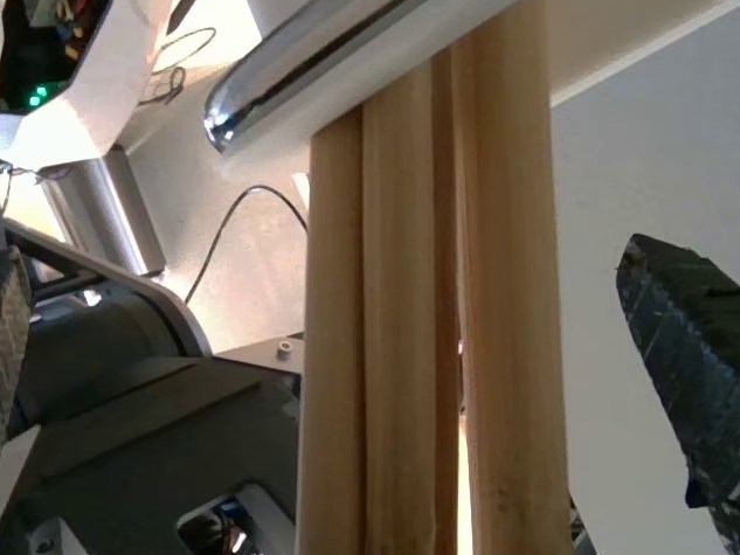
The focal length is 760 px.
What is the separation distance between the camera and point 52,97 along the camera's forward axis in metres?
0.768

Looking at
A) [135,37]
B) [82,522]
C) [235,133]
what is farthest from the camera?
[135,37]

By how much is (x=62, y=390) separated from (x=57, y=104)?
16.85 inches

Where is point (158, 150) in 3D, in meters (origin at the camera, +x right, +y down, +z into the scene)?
(-0.438, -0.263, 1.523)

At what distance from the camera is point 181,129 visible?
1491 millimetres

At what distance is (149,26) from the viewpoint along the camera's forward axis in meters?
0.717

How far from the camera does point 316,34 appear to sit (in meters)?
0.082

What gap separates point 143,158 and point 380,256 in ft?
5.084

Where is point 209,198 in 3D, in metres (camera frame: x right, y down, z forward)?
(-0.323, -0.159, 1.485)

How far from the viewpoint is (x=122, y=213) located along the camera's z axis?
1471 millimetres

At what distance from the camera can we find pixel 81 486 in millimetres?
408

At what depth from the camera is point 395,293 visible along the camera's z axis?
0.284 feet

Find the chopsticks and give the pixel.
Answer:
(427,390)

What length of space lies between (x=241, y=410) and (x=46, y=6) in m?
0.483

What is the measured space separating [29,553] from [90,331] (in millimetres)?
168

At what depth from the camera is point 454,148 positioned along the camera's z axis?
9.1 cm

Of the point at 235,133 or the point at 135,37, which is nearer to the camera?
the point at 235,133

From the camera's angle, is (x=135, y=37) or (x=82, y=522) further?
(x=135, y=37)
